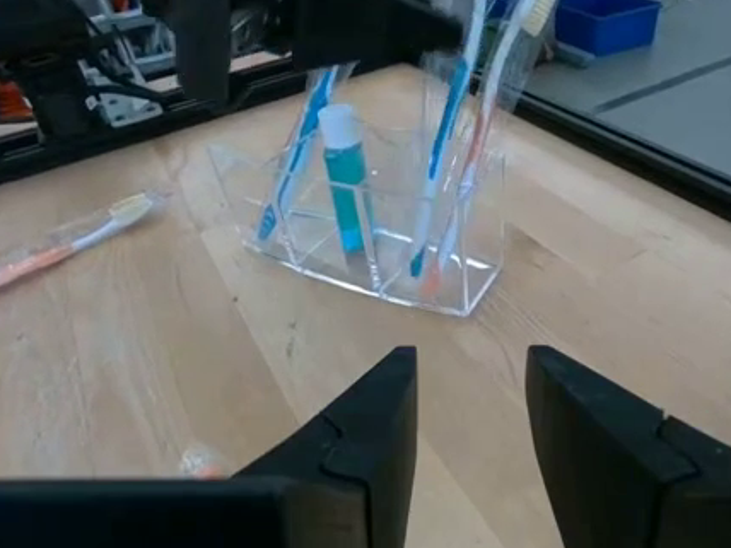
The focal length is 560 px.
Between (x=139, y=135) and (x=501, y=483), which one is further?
(x=139, y=135)

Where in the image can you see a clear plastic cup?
[383, 219]

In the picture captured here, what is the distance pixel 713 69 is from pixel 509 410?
3024 mm

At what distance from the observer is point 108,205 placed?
1.599 ft

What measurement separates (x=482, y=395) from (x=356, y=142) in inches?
6.44

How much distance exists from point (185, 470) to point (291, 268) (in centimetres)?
15.1

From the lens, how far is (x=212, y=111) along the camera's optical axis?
0.598m

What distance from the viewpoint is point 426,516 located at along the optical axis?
229 mm

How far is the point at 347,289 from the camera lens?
352 mm

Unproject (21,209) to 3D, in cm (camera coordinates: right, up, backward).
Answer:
(-29.5, 5.6, -50.3)

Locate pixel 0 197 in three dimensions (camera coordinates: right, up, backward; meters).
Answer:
(-0.328, 0.070, -0.530)

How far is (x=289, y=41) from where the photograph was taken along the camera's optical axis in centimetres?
25.1

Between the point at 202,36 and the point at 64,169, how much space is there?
0.426 metres

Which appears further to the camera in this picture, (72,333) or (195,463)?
(72,333)

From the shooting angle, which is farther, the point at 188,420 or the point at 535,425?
the point at 188,420

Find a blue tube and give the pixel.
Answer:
(349, 174)

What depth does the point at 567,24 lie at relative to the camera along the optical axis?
2873 millimetres

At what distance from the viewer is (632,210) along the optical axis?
0.369m

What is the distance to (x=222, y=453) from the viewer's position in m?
0.271
